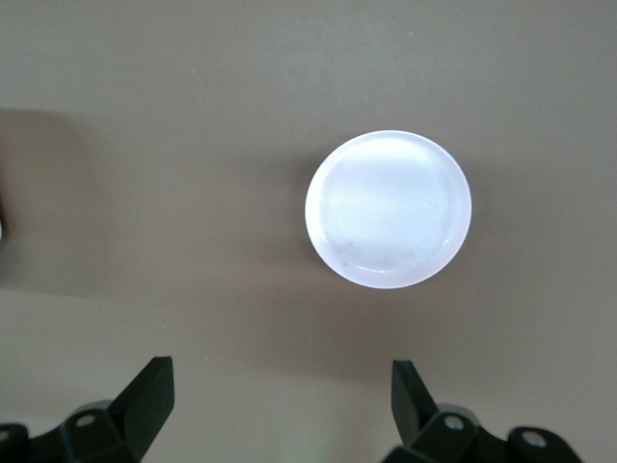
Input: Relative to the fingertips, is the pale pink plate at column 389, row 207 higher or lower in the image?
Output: Higher
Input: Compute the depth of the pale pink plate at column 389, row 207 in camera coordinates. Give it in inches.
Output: 17.1 in
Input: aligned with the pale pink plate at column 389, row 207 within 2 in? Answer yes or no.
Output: No
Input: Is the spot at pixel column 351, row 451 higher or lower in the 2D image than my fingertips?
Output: Lower
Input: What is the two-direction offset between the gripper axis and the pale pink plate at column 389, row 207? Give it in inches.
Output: Right by 4.1 in; up by 2.3 in
